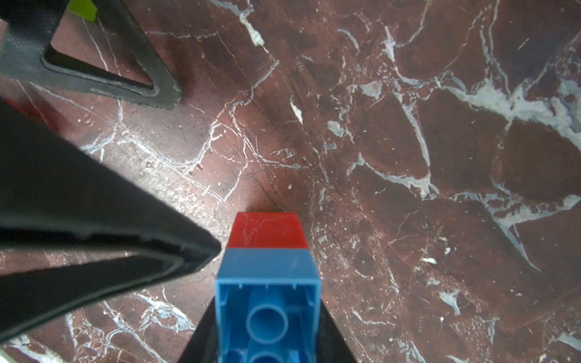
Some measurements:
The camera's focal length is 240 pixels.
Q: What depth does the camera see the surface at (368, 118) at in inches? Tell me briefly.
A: About 6 inches.
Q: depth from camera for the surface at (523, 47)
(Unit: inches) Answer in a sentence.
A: It's 6 inches away.
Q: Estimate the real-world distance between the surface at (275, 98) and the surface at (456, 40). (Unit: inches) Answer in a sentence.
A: It's about 5 inches.
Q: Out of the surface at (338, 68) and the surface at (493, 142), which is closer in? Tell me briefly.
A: Looks like the surface at (338, 68).
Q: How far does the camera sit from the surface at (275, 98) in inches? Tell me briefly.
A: Depth: 6 inches.
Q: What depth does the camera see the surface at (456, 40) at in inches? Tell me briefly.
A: Looks like 6 inches.
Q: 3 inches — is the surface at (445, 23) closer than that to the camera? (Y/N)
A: N
